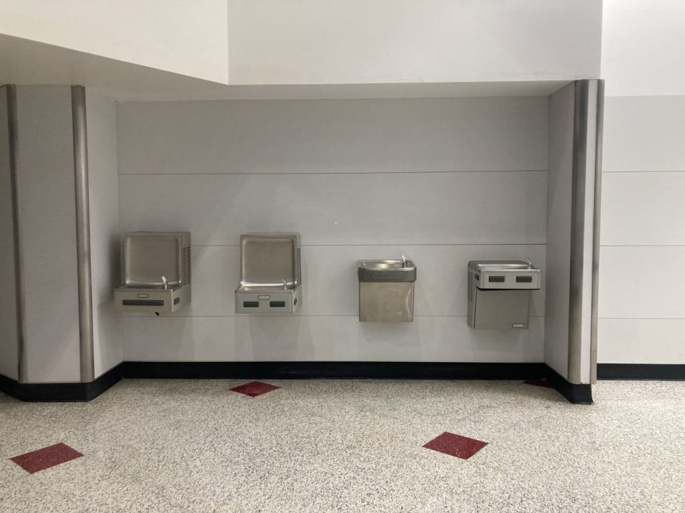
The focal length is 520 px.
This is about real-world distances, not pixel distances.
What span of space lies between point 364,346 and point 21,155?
2566 mm

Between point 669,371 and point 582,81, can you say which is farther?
point 669,371

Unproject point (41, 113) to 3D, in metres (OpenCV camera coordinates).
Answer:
(-1.86, -0.89, 3.22)

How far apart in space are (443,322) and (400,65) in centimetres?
179

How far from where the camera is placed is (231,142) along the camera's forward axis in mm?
3715

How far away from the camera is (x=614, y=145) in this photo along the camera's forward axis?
3633 mm

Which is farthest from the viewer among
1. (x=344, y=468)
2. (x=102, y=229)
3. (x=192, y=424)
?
(x=102, y=229)

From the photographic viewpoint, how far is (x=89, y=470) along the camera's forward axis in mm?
2398

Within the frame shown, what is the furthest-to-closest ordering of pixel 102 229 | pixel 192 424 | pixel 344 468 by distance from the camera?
1. pixel 102 229
2. pixel 192 424
3. pixel 344 468

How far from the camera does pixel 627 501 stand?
2.11 meters

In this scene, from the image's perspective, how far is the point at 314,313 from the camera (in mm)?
3795

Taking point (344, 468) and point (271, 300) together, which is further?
point (271, 300)

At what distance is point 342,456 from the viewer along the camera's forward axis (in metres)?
2.52

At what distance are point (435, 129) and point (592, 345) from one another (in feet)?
5.75

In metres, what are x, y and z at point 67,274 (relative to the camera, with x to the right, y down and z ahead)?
(-1.73, 0.12, 3.29)

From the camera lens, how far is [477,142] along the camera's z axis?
368 centimetres

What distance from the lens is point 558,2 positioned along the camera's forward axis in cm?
309

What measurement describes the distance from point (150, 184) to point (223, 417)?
176cm

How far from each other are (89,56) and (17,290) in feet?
5.22

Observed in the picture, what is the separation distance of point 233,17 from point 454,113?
1.59 m

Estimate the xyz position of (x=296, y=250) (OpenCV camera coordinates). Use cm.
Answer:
(-32, -4, 358)

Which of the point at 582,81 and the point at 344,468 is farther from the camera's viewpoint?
the point at 582,81

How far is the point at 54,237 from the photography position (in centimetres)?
327
